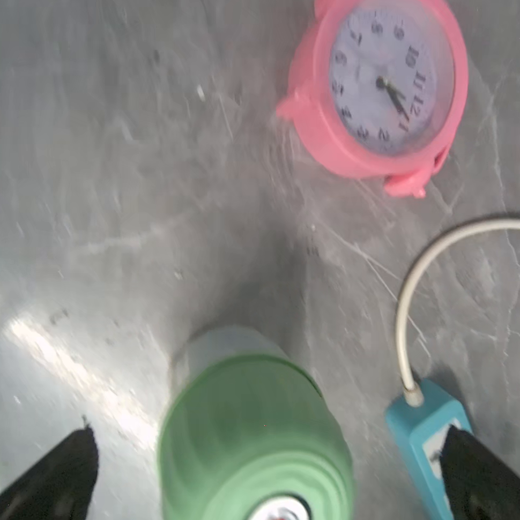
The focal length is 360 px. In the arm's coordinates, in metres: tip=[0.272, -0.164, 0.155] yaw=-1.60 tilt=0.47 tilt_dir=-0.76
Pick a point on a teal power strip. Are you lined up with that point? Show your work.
Teal power strip: at (420, 424)
Where the gripper would land: (203, 301)
Error right in the image ≈ 0.147 m
Error up in the image ≈ -0.092 m
Image right, in the arm's axes = (cos(yaw), sin(yaw)) = (cos(-1.60), sin(-1.60)) = (-0.029, -1.000)
Image up, in the arm's axes = (-sin(yaw), cos(yaw)) = (1.000, -0.029)
Move = error right × image right + error up × image up = 0.147 × (-0.029, -1.000) + (-0.092) × (1.000, -0.029) = (-0.096, -0.144) m
New position = tip + move = (0.272, -0.164) + (-0.096, -0.144) = (0.176, -0.308) m
Length of the move = √((-0.096)² + (-0.144)²) = 0.173 m
Lined up (within 0.02 m)? 0.173 ≥ 0.02, so no
